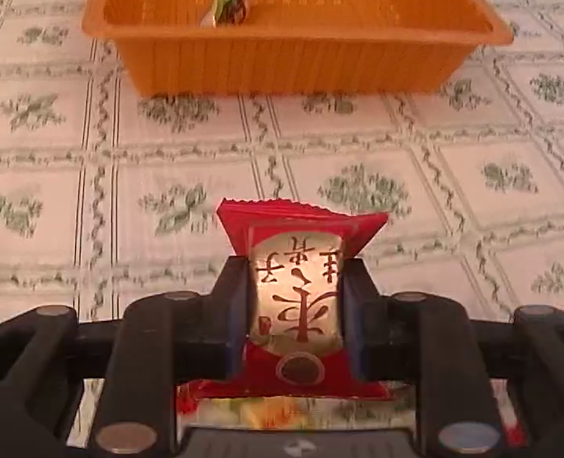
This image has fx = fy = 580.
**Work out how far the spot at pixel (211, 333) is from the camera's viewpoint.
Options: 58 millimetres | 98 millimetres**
98 millimetres

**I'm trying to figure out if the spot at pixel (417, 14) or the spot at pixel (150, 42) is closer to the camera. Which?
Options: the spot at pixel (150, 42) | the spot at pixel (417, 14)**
the spot at pixel (150, 42)

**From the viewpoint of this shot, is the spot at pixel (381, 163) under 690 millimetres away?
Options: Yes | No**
Yes

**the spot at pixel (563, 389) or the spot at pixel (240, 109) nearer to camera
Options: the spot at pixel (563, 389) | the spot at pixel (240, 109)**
the spot at pixel (563, 389)

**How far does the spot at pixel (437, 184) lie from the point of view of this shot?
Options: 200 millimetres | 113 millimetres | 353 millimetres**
353 millimetres

